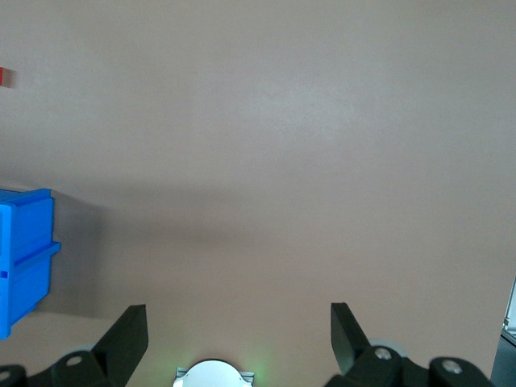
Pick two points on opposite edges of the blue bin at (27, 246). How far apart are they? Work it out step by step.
Actual span ≈ 24.2 cm
Edges: (30, 191), (30, 311)
Apparent span = 311 - 191 = 120 px
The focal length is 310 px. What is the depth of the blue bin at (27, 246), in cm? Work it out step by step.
Depth = focal length · actual span / apparent span = 310 · 24.2 / 120 = 62.5 cm
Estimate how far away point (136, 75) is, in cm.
62.4
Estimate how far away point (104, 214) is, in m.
0.672
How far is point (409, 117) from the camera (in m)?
0.647
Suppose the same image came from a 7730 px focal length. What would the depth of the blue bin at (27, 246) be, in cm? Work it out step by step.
Depth = focal length · actual span / apparent span = 7730 · 24.2 / 120 = 1558.9 cm
